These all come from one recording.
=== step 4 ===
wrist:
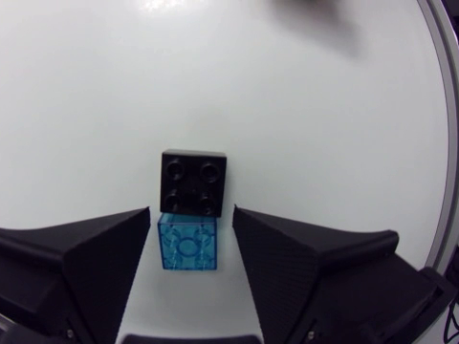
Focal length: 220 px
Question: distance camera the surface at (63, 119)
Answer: about 106 mm

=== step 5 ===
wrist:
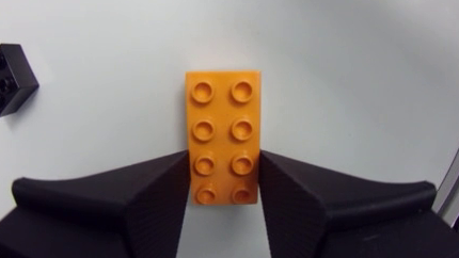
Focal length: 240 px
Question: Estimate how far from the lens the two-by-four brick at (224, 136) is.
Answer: about 104 mm

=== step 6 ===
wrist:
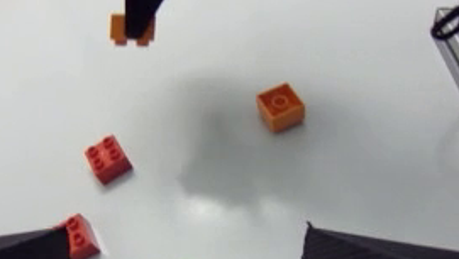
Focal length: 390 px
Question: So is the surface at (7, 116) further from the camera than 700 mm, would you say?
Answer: no

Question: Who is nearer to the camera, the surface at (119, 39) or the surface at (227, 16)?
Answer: the surface at (119, 39)

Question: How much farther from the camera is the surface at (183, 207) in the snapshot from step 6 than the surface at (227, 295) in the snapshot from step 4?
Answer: 159 mm

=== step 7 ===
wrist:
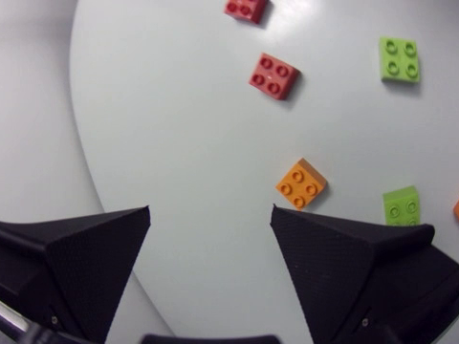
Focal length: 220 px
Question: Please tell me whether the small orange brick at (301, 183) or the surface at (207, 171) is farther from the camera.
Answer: the surface at (207, 171)

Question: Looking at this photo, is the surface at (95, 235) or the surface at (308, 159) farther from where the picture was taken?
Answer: the surface at (308, 159)

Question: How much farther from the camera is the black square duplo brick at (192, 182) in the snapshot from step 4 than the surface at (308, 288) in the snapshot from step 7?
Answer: 42 mm

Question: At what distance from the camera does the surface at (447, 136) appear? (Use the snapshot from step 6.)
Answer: about 302 mm

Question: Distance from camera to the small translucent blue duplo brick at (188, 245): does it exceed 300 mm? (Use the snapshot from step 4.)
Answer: no

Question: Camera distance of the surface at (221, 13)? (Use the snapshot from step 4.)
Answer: about 105 mm

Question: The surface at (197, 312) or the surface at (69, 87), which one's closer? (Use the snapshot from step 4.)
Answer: the surface at (69, 87)

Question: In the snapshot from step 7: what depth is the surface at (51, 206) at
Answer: about 394 mm

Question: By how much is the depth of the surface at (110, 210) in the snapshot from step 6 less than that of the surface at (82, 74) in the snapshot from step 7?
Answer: 105 mm

